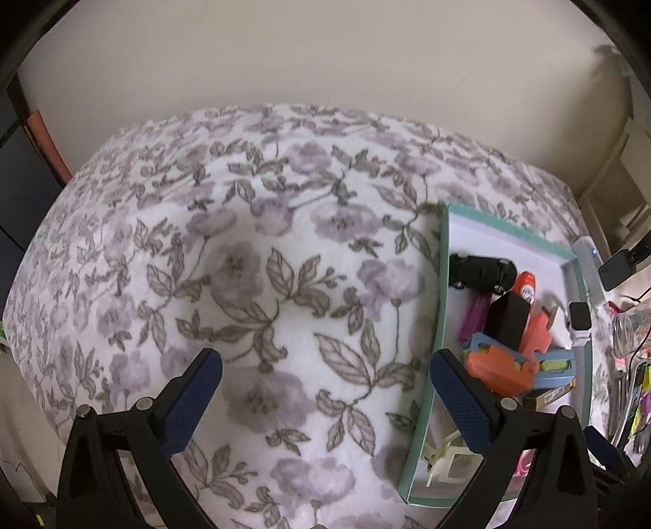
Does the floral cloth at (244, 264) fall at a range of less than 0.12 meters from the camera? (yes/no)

no

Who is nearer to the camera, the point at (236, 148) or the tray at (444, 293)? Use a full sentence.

Comparing how far the point at (236, 148) and the tray at (444, 293) are from the camera, the nearer is the tray at (444, 293).

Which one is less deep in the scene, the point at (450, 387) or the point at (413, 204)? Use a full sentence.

Comparing the point at (450, 387) and the point at (413, 204), the smaller distance from the camera belongs to the point at (450, 387).

